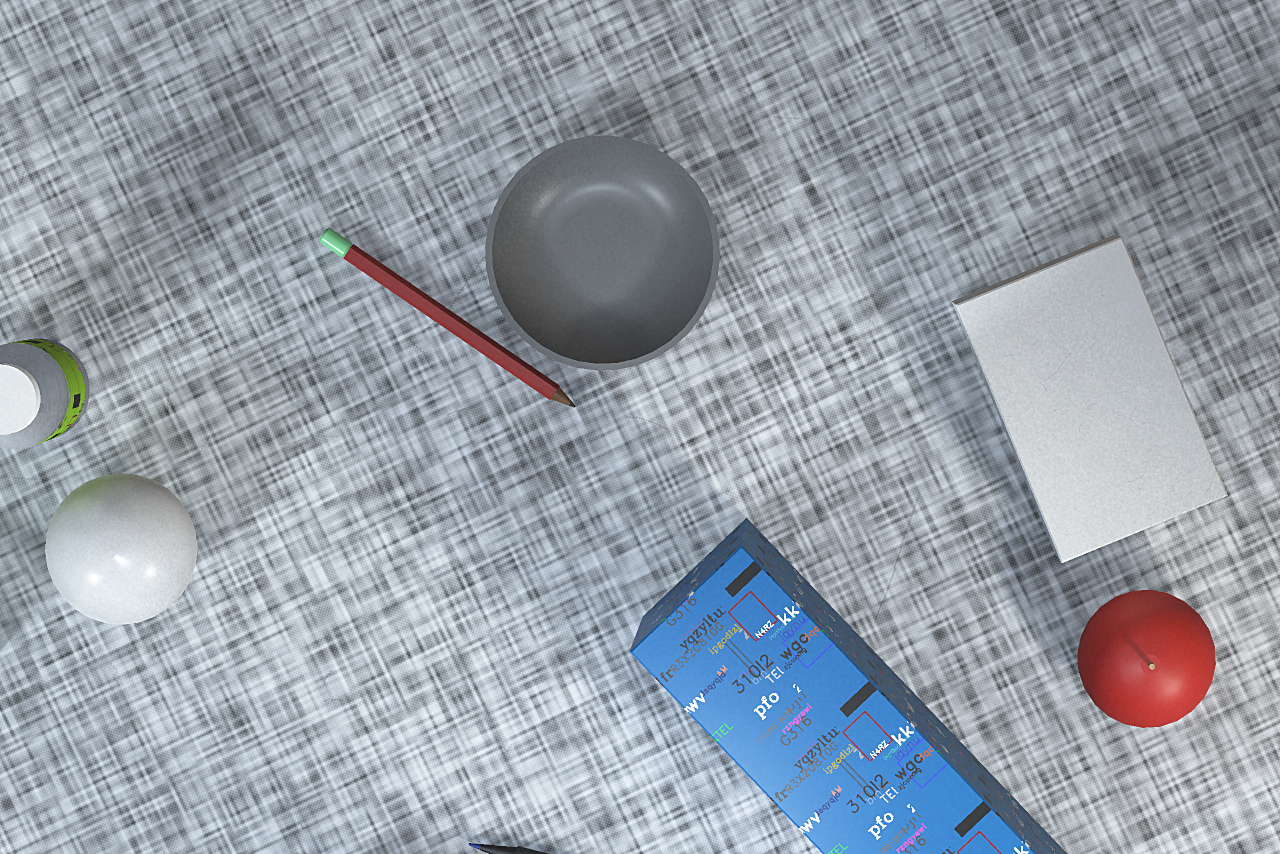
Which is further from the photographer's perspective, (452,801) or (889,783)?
(452,801)

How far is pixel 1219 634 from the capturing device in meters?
2.343

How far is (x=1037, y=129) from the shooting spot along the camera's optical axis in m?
2.335

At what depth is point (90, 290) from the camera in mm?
2351

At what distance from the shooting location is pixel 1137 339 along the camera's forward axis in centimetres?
227.5

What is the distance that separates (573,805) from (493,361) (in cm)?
20.2

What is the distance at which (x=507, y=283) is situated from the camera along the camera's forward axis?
2.330m

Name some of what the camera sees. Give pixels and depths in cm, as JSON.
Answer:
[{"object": "ball", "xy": [121, 548], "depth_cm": 229.0}, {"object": "pencil", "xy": [444, 316], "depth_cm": 233.9}]

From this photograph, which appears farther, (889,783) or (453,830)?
(453,830)

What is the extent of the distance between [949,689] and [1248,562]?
0.144 m

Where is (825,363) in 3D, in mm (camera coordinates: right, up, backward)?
(83, 28, -2342)

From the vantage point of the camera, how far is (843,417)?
7.688ft

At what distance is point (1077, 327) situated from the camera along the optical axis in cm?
227.5

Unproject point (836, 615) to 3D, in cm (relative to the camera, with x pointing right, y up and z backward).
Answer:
(8.7, -8.3, -232.5)

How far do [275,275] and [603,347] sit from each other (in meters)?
0.151

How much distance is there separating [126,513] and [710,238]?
284 mm

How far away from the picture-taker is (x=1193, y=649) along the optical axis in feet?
7.524
